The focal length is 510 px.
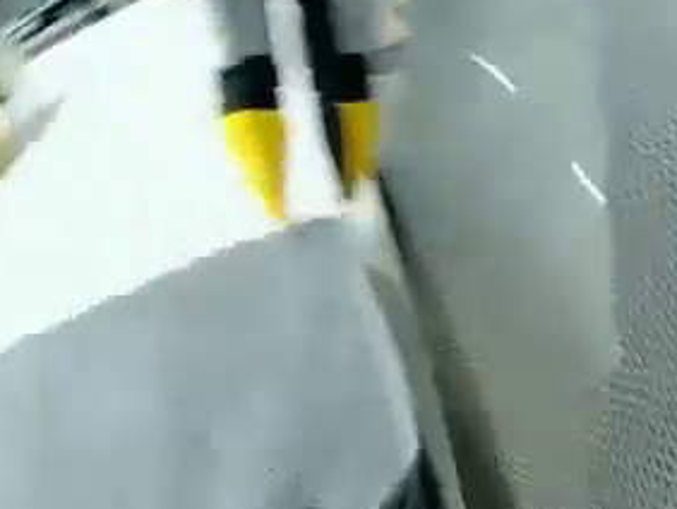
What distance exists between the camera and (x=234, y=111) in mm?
184

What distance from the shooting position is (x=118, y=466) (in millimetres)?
169

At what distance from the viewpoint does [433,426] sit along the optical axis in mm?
166

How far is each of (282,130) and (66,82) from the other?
824 millimetres

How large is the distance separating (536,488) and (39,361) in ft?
0.757

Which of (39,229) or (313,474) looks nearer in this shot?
(313,474)

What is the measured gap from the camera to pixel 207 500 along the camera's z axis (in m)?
0.151

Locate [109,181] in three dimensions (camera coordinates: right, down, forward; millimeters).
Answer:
(-189, -66, 388)

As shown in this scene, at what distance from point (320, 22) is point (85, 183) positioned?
0.308 m

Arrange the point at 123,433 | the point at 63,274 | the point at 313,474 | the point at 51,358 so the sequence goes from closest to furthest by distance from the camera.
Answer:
the point at 313,474
the point at 123,433
the point at 51,358
the point at 63,274

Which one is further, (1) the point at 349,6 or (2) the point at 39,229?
(2) the point at 39,229

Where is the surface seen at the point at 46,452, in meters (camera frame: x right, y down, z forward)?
(-0.131, 0.079, 0.183)

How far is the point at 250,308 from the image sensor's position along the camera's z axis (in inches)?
8.12

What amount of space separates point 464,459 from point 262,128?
0.137 meters

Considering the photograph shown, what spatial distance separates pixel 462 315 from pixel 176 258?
0.540 feet

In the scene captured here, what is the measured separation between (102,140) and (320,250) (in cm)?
36.4

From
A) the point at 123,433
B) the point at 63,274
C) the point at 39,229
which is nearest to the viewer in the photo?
the point at 123,433

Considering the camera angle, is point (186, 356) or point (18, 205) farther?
point (18, 205)

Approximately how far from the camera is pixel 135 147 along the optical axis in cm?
42.3

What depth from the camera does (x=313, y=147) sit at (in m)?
0.330

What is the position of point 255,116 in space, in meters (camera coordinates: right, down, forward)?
(-0.031, -0.052, 0.183)

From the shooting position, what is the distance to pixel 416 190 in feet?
0.776

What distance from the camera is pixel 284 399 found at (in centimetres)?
17.1
